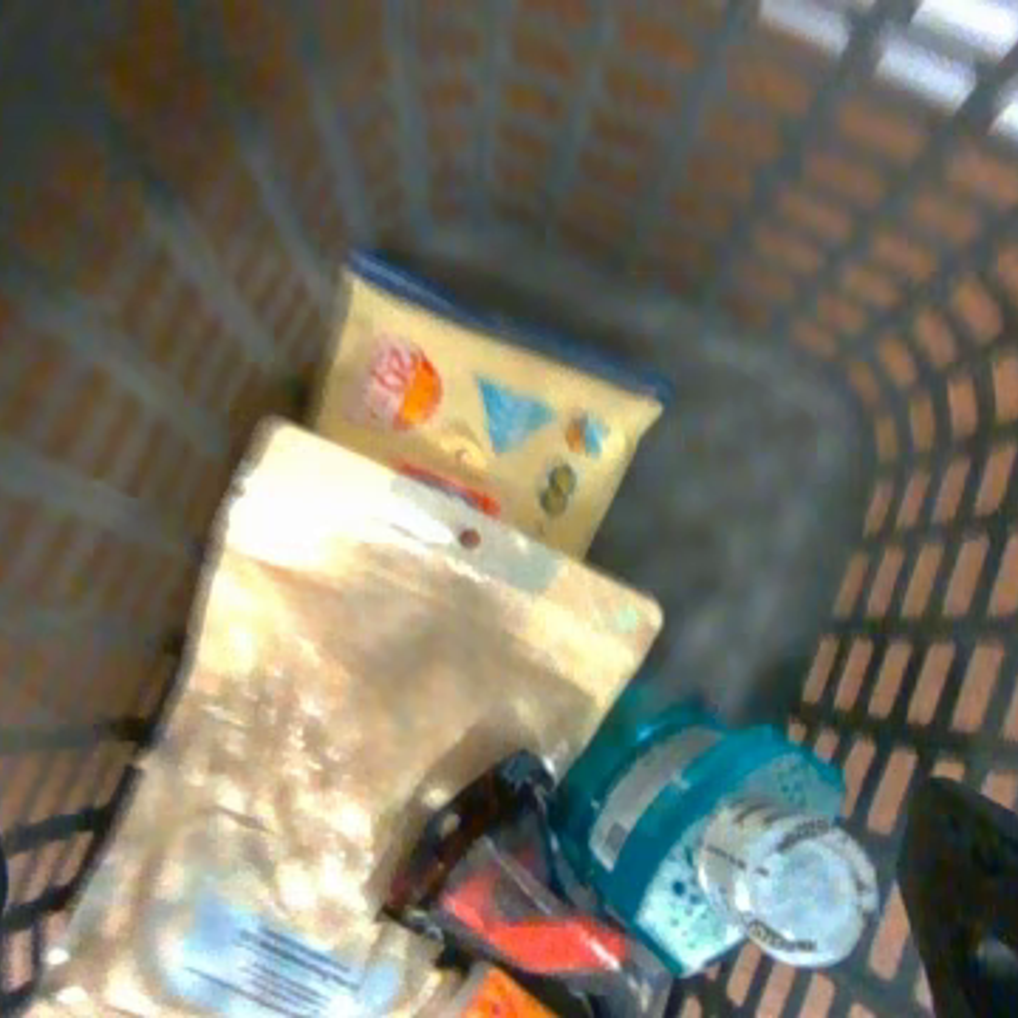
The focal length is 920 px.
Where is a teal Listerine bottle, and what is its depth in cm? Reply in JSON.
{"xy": [711, 849], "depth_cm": 25.4}
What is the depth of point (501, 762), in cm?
33.2
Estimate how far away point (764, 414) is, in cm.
39.6
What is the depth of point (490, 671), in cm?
33.4
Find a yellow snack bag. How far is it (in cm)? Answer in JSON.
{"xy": [496, 422], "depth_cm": 36.3}
